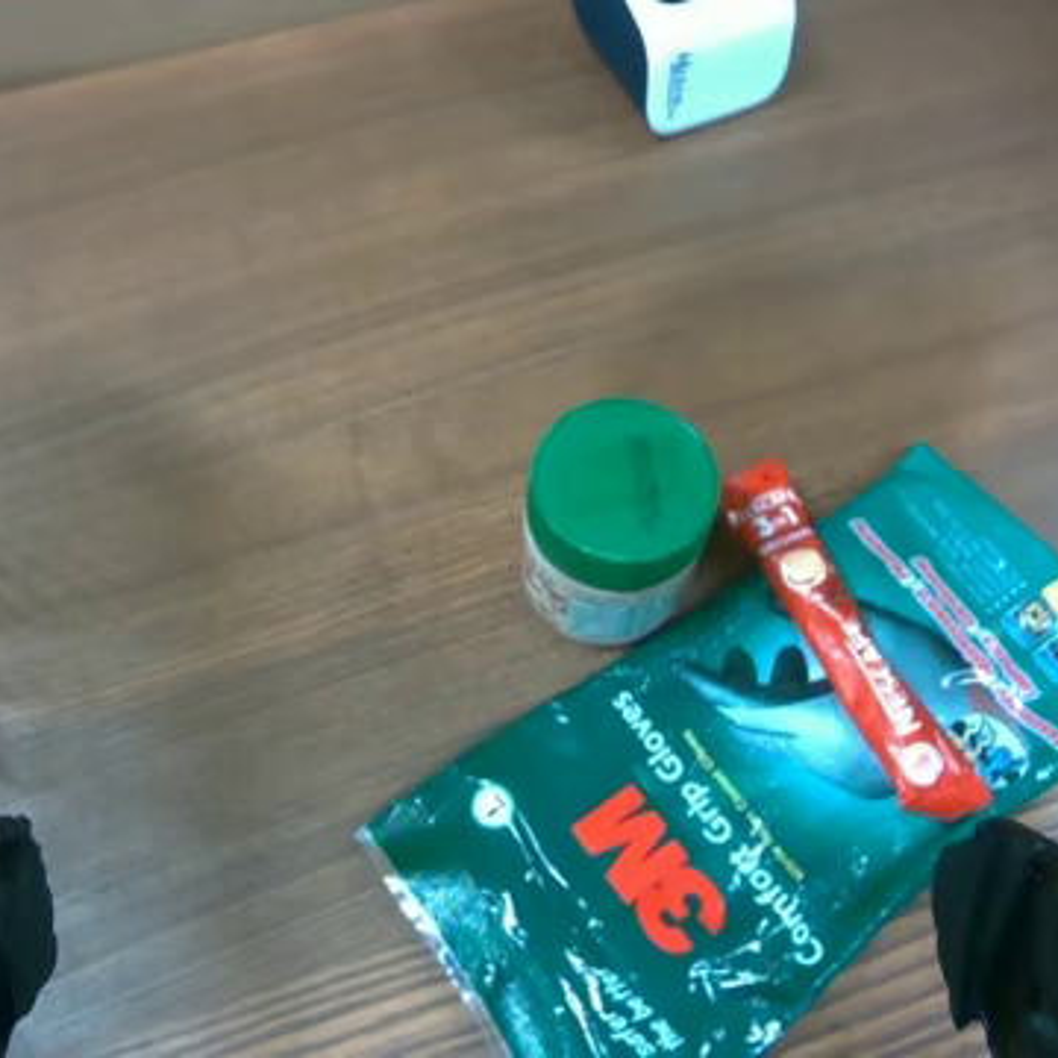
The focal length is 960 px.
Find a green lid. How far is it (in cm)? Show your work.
Location: (627, 480)
Edges: (610, 590), (637, 401)
Apparent size = √((637 − 610)² + (590 − 401)²) = 191 px
Actual size ≈ 6.8 cm
Distance = focal length × actual size ÷ apparent size = 960 × 6.8 ÷ 191 = 34.2 cm
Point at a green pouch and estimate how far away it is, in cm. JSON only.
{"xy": [659, 853], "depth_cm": 33.5}
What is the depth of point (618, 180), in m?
0.505
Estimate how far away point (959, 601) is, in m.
0.381
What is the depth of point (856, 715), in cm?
35.6
